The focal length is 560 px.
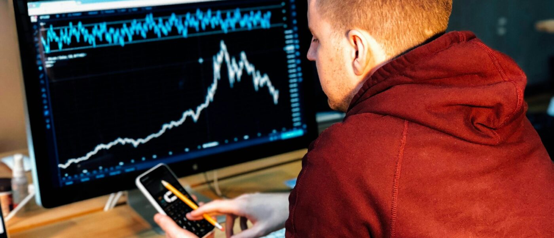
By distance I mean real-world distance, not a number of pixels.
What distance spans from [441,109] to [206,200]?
2.28 feet

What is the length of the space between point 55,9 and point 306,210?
0.55 metres

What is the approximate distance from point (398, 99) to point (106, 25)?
0.56 metres

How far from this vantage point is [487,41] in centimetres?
176

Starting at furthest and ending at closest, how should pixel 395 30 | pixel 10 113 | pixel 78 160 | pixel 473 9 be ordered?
1. pixel 473 9
2. pixel 10 113
3. pixel 78 160
4. pixel 395 30

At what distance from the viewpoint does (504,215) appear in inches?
25.1

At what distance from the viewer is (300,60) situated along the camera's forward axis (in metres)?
1.14

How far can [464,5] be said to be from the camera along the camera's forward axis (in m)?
1.68

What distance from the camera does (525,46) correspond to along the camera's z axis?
1.82m

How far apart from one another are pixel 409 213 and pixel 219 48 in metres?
0.57

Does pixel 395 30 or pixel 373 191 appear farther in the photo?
pixel 395 30

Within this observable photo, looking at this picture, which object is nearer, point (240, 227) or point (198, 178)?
point (240, 227)

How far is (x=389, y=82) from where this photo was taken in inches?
25.6

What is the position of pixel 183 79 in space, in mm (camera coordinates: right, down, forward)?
(-172, -72, 1030)

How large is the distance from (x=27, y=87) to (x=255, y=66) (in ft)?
1.38

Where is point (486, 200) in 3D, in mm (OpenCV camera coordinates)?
(237, 92, 629)

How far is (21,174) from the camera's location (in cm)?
114

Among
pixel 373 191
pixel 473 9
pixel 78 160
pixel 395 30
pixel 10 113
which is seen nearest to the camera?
pixel 373 191

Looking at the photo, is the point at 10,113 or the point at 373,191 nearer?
the point at 373,191

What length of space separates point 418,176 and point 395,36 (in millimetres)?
203

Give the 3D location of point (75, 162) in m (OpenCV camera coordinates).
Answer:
(-0.35, 0.07, 0.96)

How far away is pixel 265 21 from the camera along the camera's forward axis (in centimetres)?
110

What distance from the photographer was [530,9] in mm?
1795
